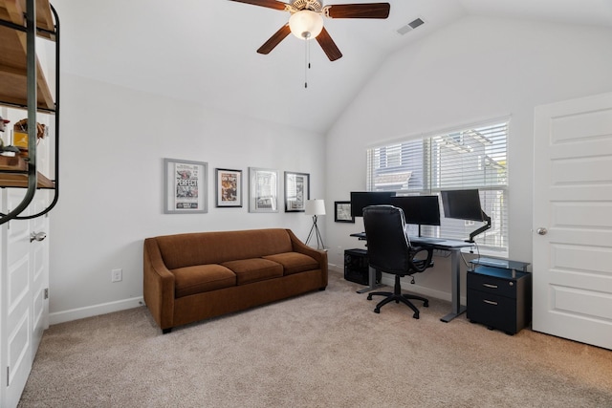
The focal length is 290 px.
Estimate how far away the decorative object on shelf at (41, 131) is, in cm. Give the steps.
Edge pixels: (12, 133), (48, 133)
Actual span ≈ 13.6 cm
Apparent span = 48 - 12 = 36 px
Distance = focal length × actual span / apparent span = 290 × 13.6 / 36 = 109.6 cm
